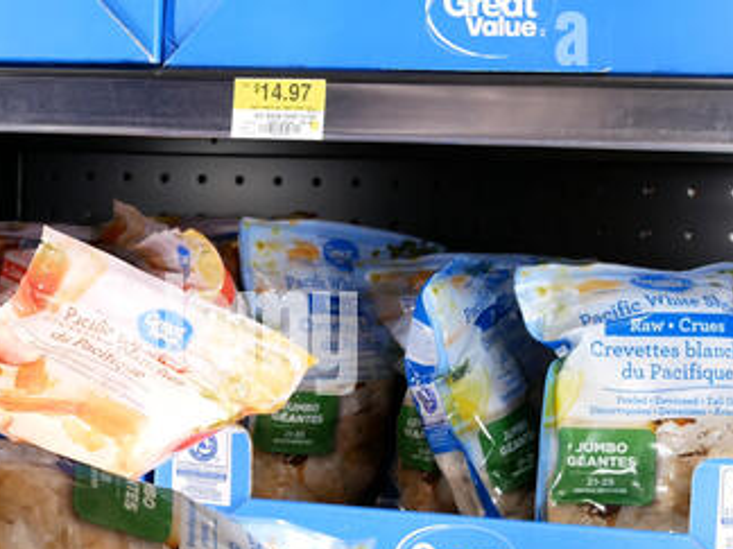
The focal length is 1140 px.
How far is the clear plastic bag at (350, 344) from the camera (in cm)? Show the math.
Edge pixels: (338, 222), (338, 503)
True size ≈ 34.5 cm
Size in pixels = 503 − 222 = 281 px
Depth = focal length × true size ÷ size in pixels = 1140 × 34.5 ÷ 281 = 140.0 cm
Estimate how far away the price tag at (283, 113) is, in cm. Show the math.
Edge pixels: (231, 108), (325, 109)
True size ≈ 8.9 cm
Size in pixels = √((325 − 231)² + (109 − 108)²) = 94 px
Depth = focal length × true size ÷ size in pixels = 1140 × 8.9 ÷ 94 = 107.9 cm
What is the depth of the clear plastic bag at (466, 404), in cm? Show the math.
Edge pixels: (493, 256), (469, 516)
True size ≈ 29.3 cm
Size in pixels = √((493 − 469)² + (516 − 256)²) = 261 px
Depth = focal length × true size ÷ size in pixels = 1140 × 29.3 ÷ 261 = 128.0 cm
